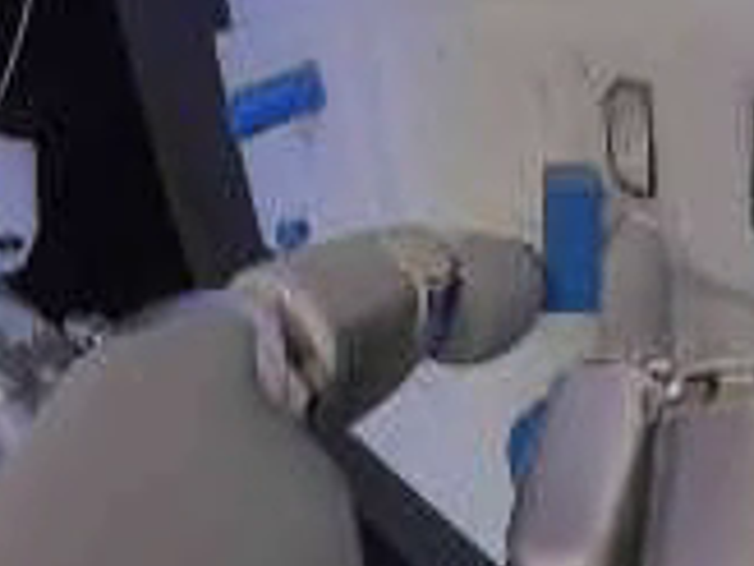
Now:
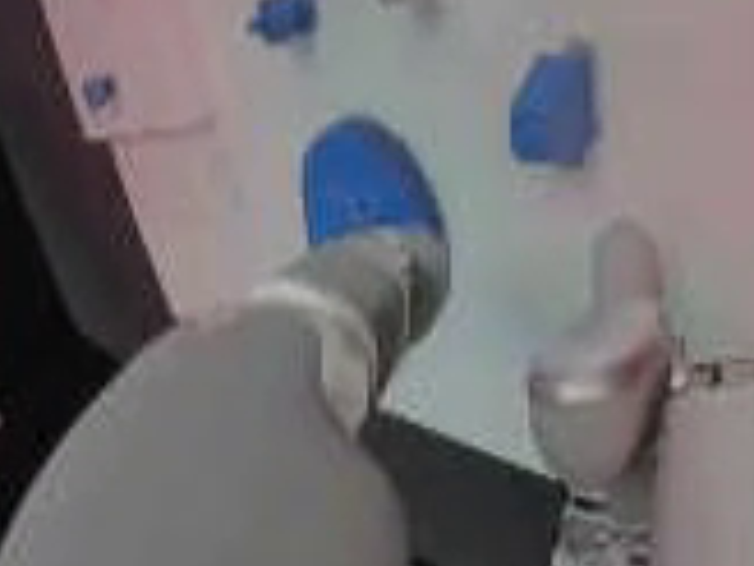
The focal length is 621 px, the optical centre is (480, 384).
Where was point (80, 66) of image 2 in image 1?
[272, 202]
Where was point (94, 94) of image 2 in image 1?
[286, 235]
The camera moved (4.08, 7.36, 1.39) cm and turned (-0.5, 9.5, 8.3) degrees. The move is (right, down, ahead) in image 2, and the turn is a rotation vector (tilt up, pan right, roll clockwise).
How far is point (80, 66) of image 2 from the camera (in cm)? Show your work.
Match in image 1: (272, 202)
Lens distortion: too large to triangulate
Depth ~ 28.5 cm
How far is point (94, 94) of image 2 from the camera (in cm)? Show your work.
Match in image 1: (286, 235)
Lens distortion: too large to triangulate
Depth ~ 26.3 cm
